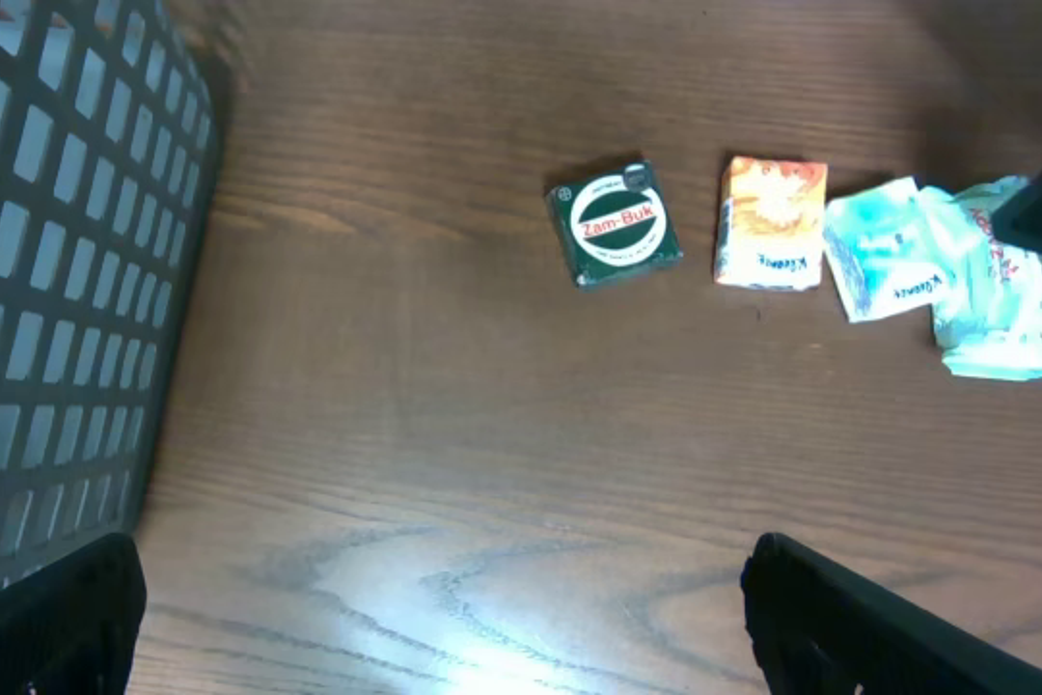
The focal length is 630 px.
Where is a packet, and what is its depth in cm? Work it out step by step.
Pixel: (768, 253)
Endpoints: (766, 289), (778, 162)
Size in the image = sqrt((778 - 766)**2 + (289 - 162)**2) = 128 px
Physical size ~ 7.6 cm
Distance = focal length * physical size / size in the image = 630 * 7.6 / 128 = 37.4 cm
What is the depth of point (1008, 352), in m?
0.344
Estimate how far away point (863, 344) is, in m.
0.379
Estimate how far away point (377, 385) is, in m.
0.395
